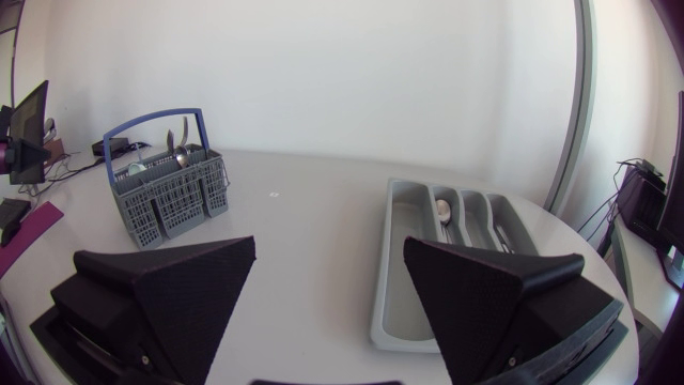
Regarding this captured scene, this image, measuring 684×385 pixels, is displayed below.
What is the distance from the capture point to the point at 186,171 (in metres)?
0.368

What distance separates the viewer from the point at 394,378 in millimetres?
187

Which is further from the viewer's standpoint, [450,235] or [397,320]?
[450,235]

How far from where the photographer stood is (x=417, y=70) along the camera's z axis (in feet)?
2.070

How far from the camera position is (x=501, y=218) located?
432 millimetres

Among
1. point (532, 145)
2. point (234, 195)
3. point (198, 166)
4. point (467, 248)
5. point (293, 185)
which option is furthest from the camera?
point (532, 145)

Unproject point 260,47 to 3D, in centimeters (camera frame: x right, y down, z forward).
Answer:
(-22.8, -42.1, 66.5)

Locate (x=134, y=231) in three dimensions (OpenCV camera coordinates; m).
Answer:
(-0.328, 0.085, 0.298)

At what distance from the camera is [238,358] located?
199mm

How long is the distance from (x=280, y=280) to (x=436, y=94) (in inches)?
25.48

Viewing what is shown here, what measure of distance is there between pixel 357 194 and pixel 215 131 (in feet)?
1.916

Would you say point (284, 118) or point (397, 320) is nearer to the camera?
point (397, 320)

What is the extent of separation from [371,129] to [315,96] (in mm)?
198

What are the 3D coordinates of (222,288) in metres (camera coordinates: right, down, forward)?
(-0.037, 0.037, 0.071)

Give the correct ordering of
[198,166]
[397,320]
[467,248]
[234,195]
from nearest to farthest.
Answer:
1. [467,248]
2. [397,320]
3. [198,166]
4. [234,195]

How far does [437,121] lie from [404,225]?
40.2 cm

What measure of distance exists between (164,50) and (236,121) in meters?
0.467

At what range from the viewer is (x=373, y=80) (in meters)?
0.666

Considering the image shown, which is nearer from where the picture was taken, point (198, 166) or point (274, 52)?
point (198, 166)

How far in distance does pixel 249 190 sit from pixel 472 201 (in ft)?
1.665

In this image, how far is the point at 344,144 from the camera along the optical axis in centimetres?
76.0

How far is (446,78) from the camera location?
624 mm

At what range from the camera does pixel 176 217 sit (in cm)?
37.0
